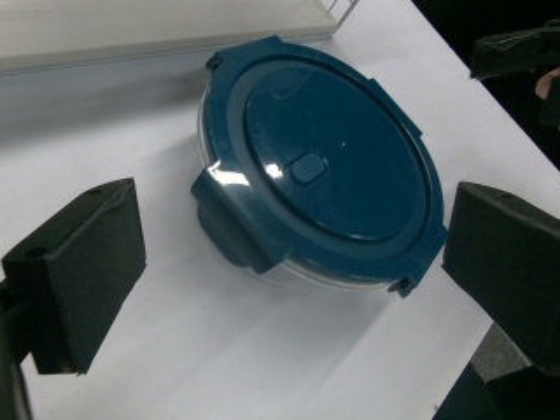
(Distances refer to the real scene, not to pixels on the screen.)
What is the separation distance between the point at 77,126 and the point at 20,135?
0.095 feet

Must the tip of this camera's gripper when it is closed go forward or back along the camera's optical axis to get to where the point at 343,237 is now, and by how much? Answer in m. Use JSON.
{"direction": "forward", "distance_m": 0.057}

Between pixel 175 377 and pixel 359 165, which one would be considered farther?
pixel 359 165

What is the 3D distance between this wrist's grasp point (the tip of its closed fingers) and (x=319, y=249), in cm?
5.0

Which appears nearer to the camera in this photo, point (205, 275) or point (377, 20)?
point (205, 275)

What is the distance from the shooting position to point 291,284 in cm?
22.9

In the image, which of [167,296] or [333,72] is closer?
[167,296]

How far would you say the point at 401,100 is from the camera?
391 millimetres

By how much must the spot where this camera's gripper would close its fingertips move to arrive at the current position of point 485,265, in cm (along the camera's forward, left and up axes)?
(-2.0, -4.3, -0.7)

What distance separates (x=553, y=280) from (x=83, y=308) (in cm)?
9.4

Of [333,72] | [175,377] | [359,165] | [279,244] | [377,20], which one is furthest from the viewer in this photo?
[377,20]

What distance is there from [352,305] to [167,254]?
0.12 m

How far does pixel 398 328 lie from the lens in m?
0.25

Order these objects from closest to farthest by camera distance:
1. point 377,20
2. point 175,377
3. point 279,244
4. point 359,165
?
point 279,244
point 175,377
point 359,165
point 377,20

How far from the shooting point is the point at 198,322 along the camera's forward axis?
192 mm

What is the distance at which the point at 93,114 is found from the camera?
0.22m

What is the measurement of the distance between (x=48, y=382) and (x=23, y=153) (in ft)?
0.37

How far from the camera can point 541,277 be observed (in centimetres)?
7.9

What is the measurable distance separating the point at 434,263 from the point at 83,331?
28.1 cm

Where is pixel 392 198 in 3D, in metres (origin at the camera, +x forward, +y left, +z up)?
(0.197, -0.058, 0.006)

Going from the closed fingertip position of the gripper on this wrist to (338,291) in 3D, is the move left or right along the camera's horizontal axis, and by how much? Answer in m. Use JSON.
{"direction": "right", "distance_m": 0.030}

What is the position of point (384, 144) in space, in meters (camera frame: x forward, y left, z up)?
(0.216, -0.059, 0.037)

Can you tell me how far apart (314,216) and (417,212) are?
0.07 meters

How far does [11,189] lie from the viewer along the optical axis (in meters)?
0.18

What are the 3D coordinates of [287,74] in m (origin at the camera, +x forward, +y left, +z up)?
(0.205, -0.004, 0.073)

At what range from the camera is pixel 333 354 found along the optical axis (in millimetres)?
220

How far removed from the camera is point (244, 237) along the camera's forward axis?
0.15 metres
